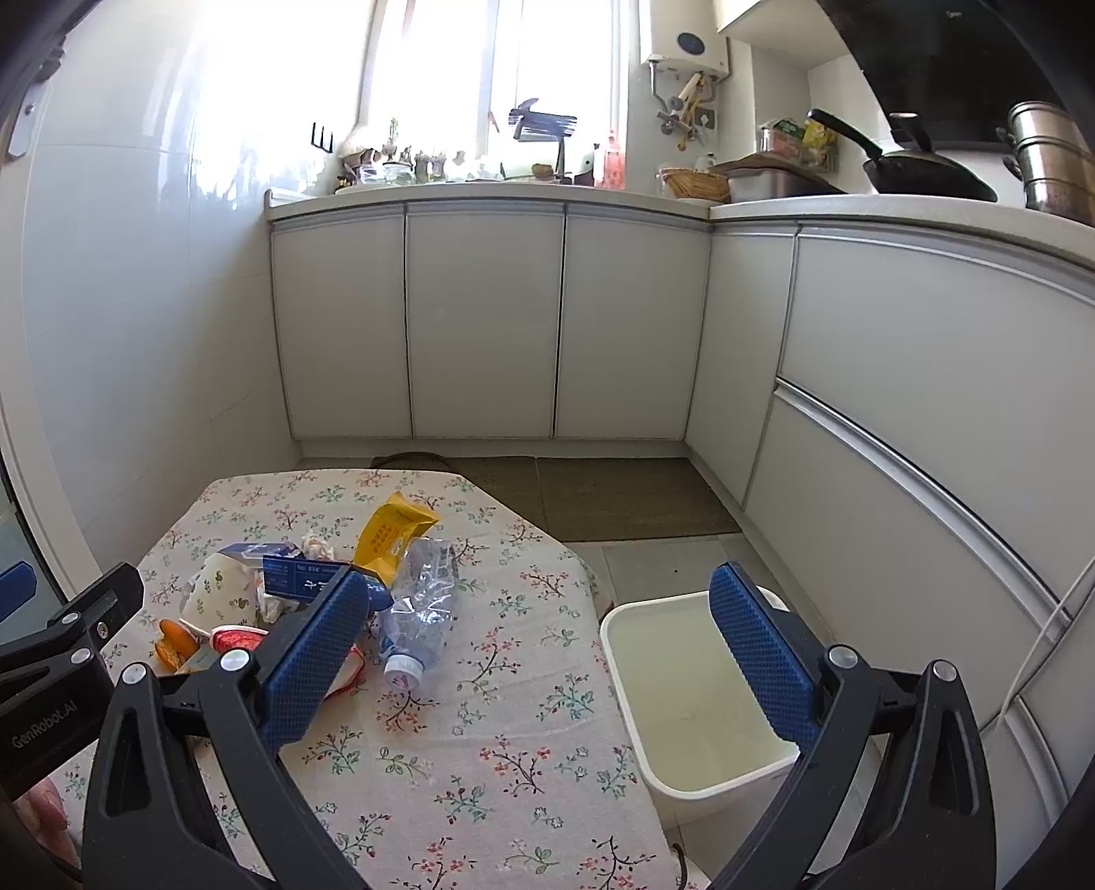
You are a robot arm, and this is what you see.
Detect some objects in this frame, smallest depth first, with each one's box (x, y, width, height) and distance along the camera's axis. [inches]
clear plastic bottle: [378, 538, 79, 154], 13.0 in
blue cardboard box: [262, 555, 85, 49], 13.4 in
white trash bin: [600, 591, 199, 237], 17.7 in
yellow snack wrapper: [352, 492, 89, 94], 18.1 in
wicker basket: [661, 168, 69, 33], 38.4 in
pink plastic bottle: [600, 130, 25, 60], 54.2 in

